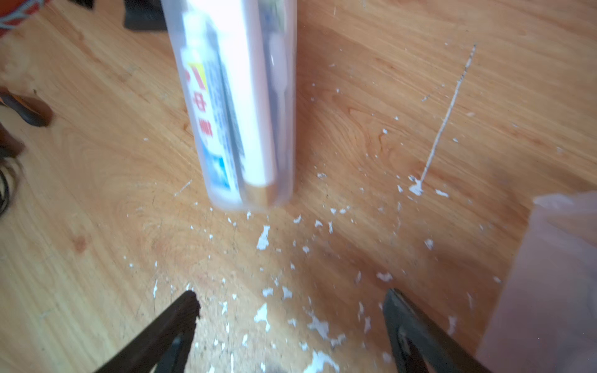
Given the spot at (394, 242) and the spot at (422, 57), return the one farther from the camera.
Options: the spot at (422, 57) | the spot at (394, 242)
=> the spot at (422, 57)
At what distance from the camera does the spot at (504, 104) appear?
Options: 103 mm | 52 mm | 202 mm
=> 202 mm
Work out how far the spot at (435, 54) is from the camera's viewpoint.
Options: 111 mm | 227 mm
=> 227 mm
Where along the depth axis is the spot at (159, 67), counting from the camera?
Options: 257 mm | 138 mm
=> 257 mm
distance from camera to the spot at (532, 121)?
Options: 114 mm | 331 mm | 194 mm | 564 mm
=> 194 mm
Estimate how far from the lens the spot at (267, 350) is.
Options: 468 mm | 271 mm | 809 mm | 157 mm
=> 157 mm
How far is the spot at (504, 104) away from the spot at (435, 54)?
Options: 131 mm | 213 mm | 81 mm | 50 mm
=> 81 mm
